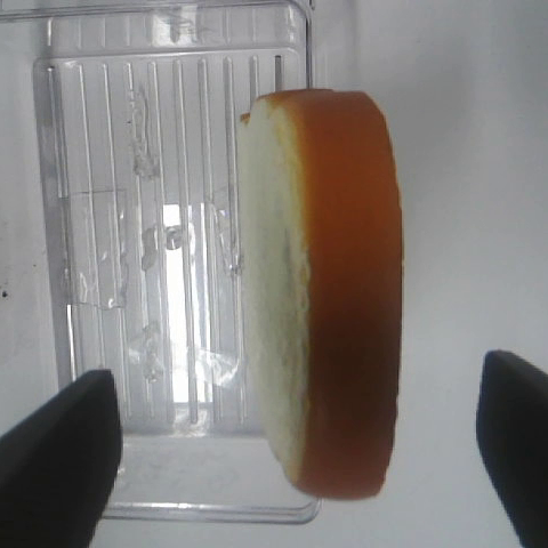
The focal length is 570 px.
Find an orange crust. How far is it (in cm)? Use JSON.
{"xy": [352, 210], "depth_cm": 11.1}
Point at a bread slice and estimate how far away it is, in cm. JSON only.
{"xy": [319, 194], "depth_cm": 11.2}
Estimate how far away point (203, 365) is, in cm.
26.2
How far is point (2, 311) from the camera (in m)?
0.269
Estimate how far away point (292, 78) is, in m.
0.239
